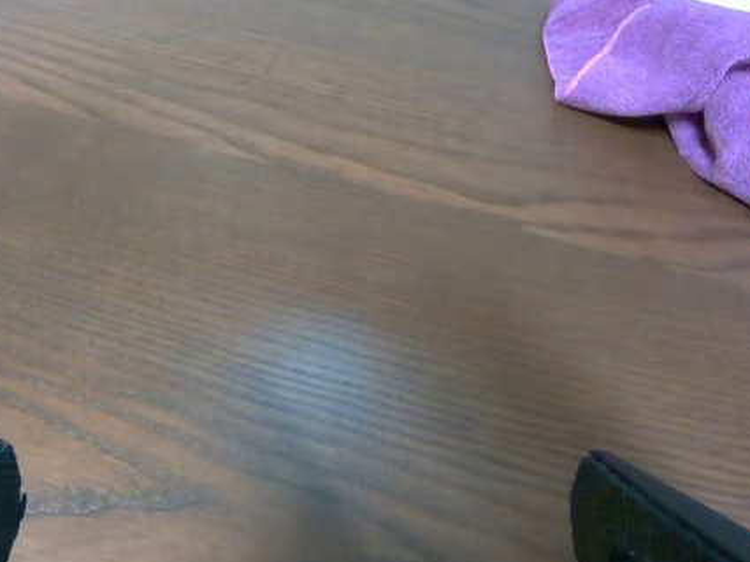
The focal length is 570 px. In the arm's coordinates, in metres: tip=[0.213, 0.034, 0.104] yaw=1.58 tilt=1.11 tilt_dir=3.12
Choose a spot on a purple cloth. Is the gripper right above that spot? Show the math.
Purple cloth: at (747, 76)
Going straight down, the gripper lands: below the image
Gap right in the image ≈ 0.252 m
Gap up in the image ≈ 0.254 m
Image right, in the arm's axes = (cos(yaw), sin(yaw)) = (cos(1.58), sin(1.58)) = (-0.009, 1.000)
Image up, in the arm's axes = (-sin(yaw), cos(yaw)) = (-1.000, -0.009)
Move = gap right × image right + gap up × image up = 0.252 × (-0.009, 1.000) + 0.254 × (-1.000, -0.009) = (-0.256, 0.250) m
Goal = tip + move = (0.213, 0.034) + (-0.256, 0.250) = (-0.043, 0.284) m
Distance to move = √((-0.256)² + 0.250²) = 0.358 m
Lined up (within 0.02 m)? 0.358 ≥ 0.02, so no
